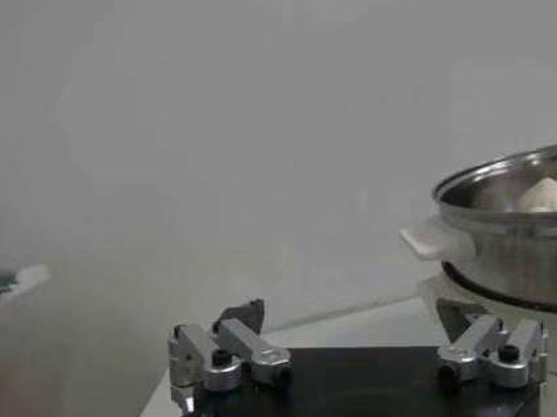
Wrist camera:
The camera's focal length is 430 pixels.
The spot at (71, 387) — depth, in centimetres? 77.7 cm
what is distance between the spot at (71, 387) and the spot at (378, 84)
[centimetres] 71.4 cm
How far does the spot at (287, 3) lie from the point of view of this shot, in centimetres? 62.6 cm
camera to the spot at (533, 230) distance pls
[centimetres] 27.5 cm
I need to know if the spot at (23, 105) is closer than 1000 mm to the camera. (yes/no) yes
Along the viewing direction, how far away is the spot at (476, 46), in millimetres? 618 mm
